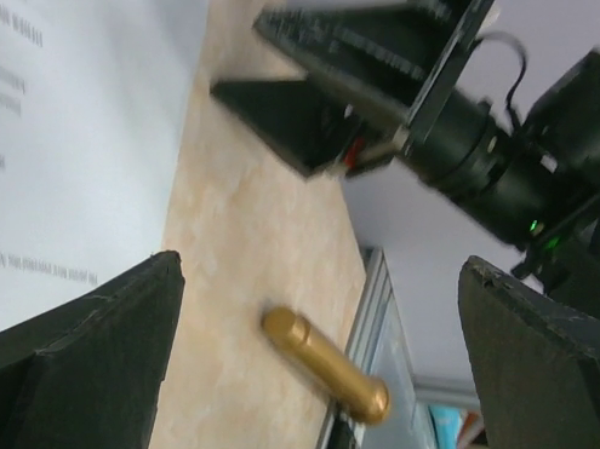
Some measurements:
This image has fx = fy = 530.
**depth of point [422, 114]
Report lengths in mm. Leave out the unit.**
240

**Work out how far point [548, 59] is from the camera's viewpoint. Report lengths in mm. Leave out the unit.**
425

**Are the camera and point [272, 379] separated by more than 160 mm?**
Yes

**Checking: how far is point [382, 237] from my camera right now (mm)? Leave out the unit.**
645

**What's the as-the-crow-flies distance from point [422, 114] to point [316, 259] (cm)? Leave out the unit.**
25.0

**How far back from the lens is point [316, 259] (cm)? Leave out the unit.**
47.3

